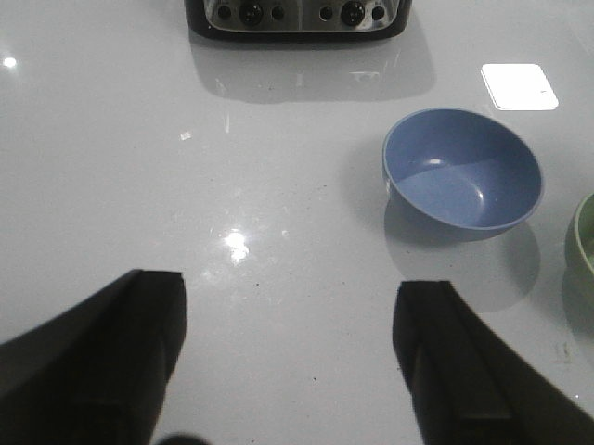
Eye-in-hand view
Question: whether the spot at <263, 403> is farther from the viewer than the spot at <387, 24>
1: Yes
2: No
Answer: 2

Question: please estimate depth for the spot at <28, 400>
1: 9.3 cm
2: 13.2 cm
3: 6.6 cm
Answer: 3

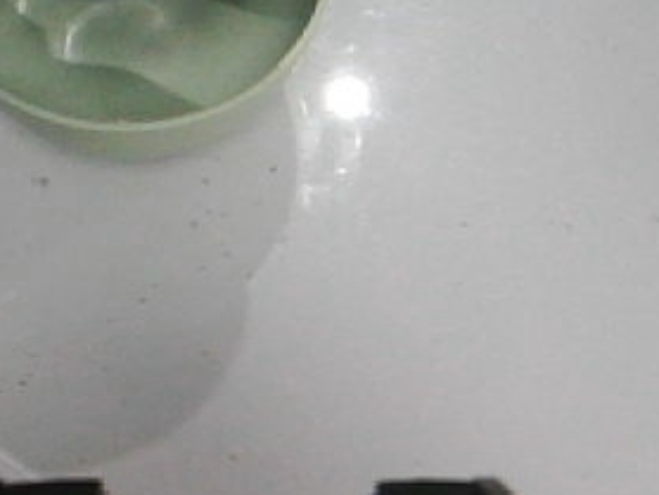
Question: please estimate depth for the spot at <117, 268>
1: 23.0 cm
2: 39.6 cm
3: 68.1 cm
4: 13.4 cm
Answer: 2

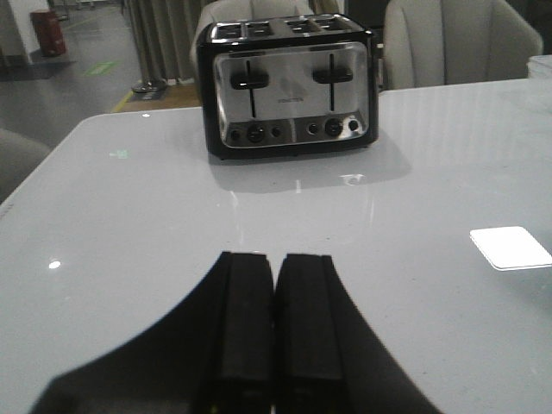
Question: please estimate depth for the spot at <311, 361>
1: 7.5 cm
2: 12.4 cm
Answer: 1

